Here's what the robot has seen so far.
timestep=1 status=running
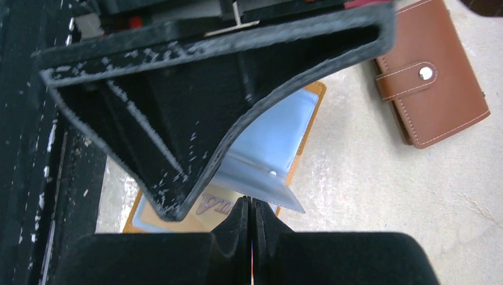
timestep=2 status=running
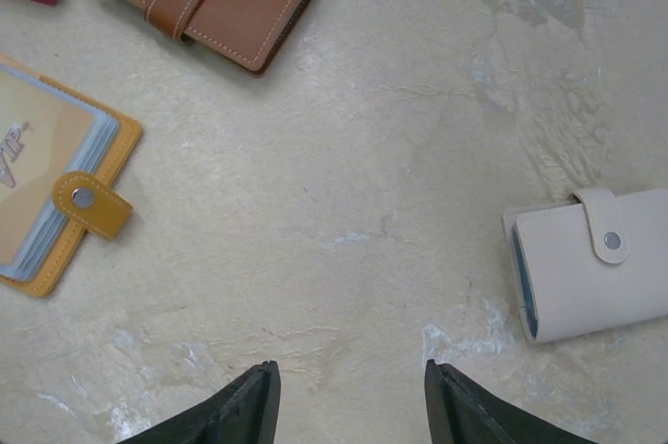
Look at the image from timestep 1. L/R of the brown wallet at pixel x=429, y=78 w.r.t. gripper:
Right
